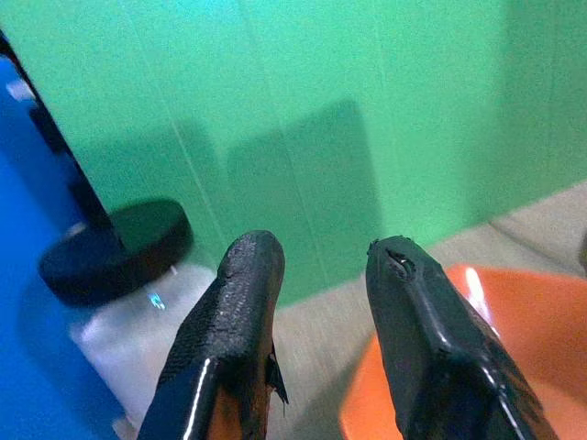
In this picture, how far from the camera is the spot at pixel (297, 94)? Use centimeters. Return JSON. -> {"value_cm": 29.6}
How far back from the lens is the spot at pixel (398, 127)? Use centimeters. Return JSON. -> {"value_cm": 33.2}
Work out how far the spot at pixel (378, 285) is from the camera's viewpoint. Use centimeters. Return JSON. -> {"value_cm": 8.8}
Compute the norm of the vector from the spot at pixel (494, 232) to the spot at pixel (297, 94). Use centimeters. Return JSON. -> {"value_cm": 25.8}
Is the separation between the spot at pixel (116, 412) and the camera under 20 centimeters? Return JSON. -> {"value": false}
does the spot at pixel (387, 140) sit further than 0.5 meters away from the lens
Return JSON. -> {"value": false}
